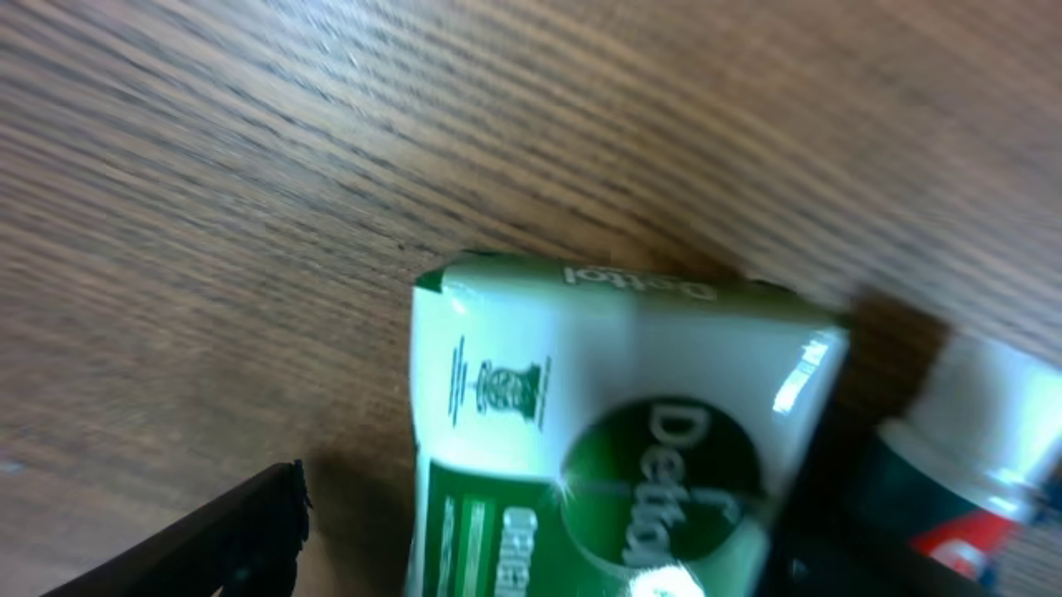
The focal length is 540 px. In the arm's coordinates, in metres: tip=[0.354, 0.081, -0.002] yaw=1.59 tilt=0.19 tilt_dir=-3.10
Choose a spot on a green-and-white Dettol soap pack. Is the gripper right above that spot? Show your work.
Green-and-white Dettol soap pack: at (618, 388)
Spot straight below the gripper: (527, 490)
Gap right in the image ≈ 0.012 m
Gap up in the image ≈ 0.028 m
Image right, in the arm's axes = (cos(yaw), sin(yaw)) = (cos(1.59), sin(1.59)) = (-0.019, 1.000)
Image up, in the arm's axes = (-sin(yaw), cos(yaw)) = (-1.000, -0.019)
Move = gap right × image right + gap up × image up = 0.012 × (-0.019, 1.000) + 0.028 × (-1.000, -0.019) = (-0.028, 0.011) m
Target = tip + move = (0.354, 0.081) + (-0.028, 0.011) = (0.326, 0.092) m
Length of the move = √((-0.028)² + 0.011²) = 0.030 m
Lined up (within 0.02 m)? 0.030 ≥ 0.02, so no
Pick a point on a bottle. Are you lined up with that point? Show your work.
Bottle: at (959, 458)
Spot straight below the gripper: (527, 490)
Gap right in the image ≈ 0.072 m
Gap up in the image ≈ 0.009 m
Image right, in the arm's axes = (cos(yaw), sin(yaw)) = (cos(1.59), sin(1.59)) = (-0.019, 1.000)
Image up, in the arm's axes = (-sin(yaw), cos(yaw)) = (-1.000, -0.019)
Move = gap right × image right + gap up × image up = 0.072 × (-0.019, 1.000) + 0.009 × (-1.000, -0.019) = (-0.010, 0.072) m
Target = tip + move = (0.354, 0.081) + (-0.010, 0.072) = (0.344, 0.153) m
Length of the move = √((-0.010)² + 0.072²) = 0.073 m
Lined up (within 0.02 m)? 0.073 ≥ 0.02, so no
